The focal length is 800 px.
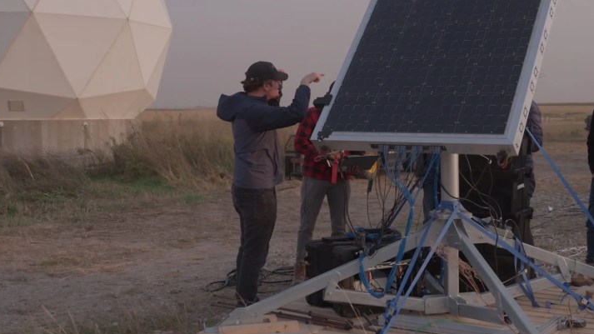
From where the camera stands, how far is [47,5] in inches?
683

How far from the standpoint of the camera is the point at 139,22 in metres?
19.3

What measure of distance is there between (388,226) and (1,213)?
25.0ft

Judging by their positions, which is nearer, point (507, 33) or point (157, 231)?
point (507, 33)

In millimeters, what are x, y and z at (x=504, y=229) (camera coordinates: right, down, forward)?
(1417, 428, 5400)

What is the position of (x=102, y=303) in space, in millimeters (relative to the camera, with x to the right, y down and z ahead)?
(-1494, 1049, 6349)

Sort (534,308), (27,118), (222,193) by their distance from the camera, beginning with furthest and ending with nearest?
(27,118) → (222,193) → (534,308)

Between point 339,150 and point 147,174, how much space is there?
1122cm

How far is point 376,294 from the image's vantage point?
4795mm

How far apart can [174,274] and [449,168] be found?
356cm

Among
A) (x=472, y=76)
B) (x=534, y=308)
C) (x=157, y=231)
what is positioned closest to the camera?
(x=472, y=76)

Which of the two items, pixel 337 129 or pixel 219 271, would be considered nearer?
pixel 337 129

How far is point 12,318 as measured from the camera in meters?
5.98

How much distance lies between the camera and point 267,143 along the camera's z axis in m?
5.41

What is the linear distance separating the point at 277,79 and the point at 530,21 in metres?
1.90

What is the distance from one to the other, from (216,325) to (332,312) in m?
0.76

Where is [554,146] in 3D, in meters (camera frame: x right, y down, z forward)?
(9.41, -0.75, 28.66)

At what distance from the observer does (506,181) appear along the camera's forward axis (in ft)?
19.2

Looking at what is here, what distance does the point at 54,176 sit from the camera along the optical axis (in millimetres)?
13738

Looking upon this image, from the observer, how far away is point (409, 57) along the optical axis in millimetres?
4594

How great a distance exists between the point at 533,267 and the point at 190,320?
2416 millimetres

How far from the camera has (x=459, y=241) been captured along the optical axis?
4.40 meters
